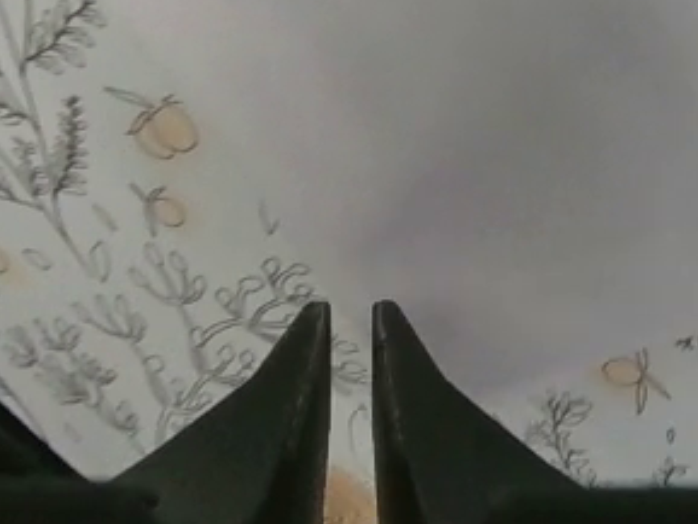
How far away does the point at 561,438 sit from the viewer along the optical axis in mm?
185

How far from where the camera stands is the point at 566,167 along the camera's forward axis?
14.5 cm

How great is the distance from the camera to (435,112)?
14.6 cm

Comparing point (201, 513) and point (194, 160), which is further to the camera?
point (194, 160)

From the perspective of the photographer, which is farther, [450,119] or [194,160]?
[194,160]

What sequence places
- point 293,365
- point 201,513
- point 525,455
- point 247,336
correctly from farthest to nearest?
1. point 247,336
2. point 293,365
3. point 525,455
4. point 201,513

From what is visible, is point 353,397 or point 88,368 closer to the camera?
point 353,397

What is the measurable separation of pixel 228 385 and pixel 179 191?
0.077m

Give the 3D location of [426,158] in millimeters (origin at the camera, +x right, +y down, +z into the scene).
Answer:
(12, -17, 153)

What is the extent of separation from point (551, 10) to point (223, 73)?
5.6 centimetres

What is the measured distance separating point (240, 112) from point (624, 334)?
0.075 m

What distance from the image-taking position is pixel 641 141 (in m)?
0.137

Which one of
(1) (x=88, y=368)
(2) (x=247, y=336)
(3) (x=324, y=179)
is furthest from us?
(1) (x=88, y=368)

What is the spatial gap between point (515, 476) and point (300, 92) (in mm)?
85

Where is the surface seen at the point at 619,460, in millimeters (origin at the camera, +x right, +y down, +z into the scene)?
(52, 38, 183)

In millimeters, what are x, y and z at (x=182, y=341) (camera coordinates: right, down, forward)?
(-36, 17, 207)

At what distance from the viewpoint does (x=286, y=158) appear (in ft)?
0.535

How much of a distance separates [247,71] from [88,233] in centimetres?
6.0

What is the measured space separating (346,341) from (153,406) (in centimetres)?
6.3

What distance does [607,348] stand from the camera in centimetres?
16.6

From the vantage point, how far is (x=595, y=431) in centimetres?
18.1

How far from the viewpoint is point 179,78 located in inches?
6.28

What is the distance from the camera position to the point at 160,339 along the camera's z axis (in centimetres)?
20.9
